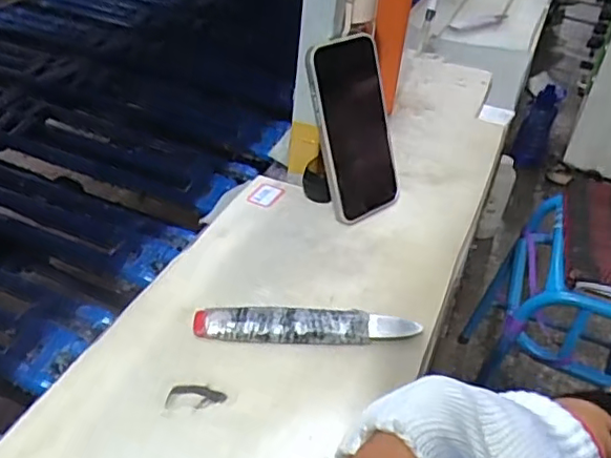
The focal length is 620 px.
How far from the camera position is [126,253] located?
24.46 inches

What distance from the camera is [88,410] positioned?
395mm

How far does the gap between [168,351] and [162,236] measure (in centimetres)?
22.7

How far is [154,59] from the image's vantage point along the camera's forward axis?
1002 mm

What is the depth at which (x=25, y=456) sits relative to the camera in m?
0.36

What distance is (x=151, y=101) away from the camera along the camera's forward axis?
855 mm

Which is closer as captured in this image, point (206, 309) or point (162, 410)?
point (162, 410)

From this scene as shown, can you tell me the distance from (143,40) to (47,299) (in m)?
0.62

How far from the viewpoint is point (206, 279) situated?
1.632 ft

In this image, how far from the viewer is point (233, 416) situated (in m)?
0.40

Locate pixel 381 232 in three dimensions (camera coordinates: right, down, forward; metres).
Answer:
(0.069, 0.003, 0.562)

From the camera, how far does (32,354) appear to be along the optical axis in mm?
512

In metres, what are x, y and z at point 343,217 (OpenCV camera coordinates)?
(0.035, -0.010, 0.567)

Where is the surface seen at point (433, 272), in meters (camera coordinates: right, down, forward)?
(0.108, 0.037, 0.525)

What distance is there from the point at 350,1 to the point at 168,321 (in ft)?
1.05

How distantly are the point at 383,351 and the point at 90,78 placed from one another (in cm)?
64.8

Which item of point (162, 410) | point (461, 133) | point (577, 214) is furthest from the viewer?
point (577, 214)

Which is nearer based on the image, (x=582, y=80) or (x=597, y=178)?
(x=597, y=178)

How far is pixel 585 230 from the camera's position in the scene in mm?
978

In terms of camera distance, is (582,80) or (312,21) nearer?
(312,21)

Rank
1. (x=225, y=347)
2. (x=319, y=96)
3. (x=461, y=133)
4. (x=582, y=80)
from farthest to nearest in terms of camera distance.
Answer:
(x=582, y=80), (x=461, y=133), (x=319, y=96), (x=225, y=347)

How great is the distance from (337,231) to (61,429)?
282 mm

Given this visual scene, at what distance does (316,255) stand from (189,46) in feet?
2.07
